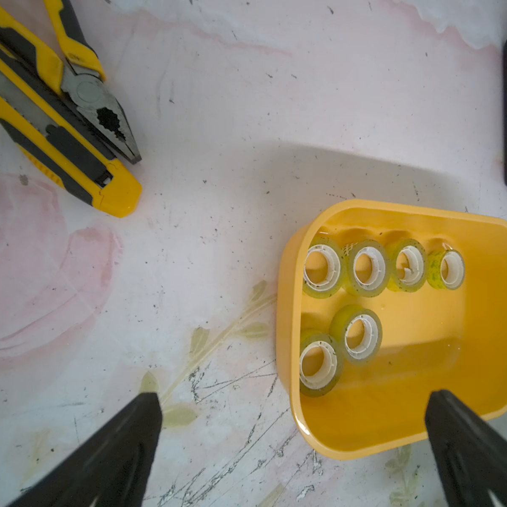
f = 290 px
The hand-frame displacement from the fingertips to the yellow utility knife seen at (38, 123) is 0.149 m to the left, 0.073 m up and 0.116 m forward.
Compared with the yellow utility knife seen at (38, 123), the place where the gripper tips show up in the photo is lower.
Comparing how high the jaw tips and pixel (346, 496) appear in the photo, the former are higher.
